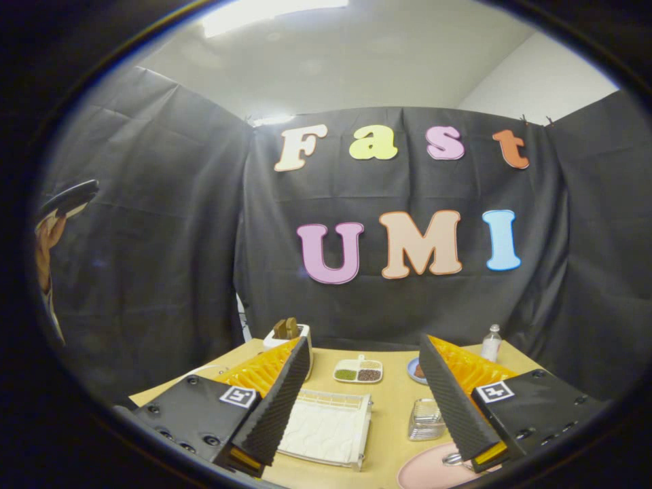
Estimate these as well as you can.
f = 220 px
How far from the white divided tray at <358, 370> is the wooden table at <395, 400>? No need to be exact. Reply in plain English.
My estimate is 0.20m.
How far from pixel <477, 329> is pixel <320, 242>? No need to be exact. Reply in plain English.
My estimate is 0.82m.
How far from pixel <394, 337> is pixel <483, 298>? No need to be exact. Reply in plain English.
My estimate is 0.44m.
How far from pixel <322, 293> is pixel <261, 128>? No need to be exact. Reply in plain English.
My estimate is 1.17m.
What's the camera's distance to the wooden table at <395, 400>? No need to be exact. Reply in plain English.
Close to 0.44m.
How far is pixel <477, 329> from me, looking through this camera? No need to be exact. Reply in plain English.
Maybe 0.73m.
